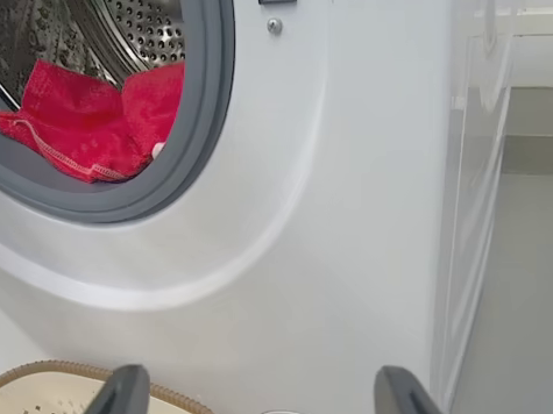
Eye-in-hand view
Prompt: Say the depth of the point at x=497, y=321.
A. 70 centimeters
B. 42 centimeters
Response: A.

Prompt: Where along the depth axis is the washing machine at x=313, y=222, counting from the camera?
A. 36 centimeters
B. 18 centimeters
Response: A.

Prompt: What's the depth to the point at x=529, y=243?
A. 83 centimeters
B. 356 centimeters
C. 40 centimeters
D. 172 centimeters
Response: A.

Prompt: Work out which of the point at x=155, y=127 and the point at x=198, y=9 is closer to the camera.
A. the point at x=155, y=127
B. the point at x=198, y=9
Response: B.

Prompt: So how far away from us is the point at x=298, y=223 in this picture?
A. 301 centimeters
B. 36 centimeters
C. 149 centimeters
D. 74 centimeters
Response: B.

Prompt: Is the separation between the point at x=509, y=356 and the camera under 90 centimeters?
A. No
B. Yes
Response: B.

Prompt: Tell me how far into the scene the point at x=158, y=192 sits, measured from the camera.
A. 42 centimeters
B. 21 centimeters
Response: A.

Prompt: Could you work out the distance between the washing machine at x=313, y=222 and the point at x=158, y=192?
A. 13 centimeters
B. 24 centimeters
Response: A.

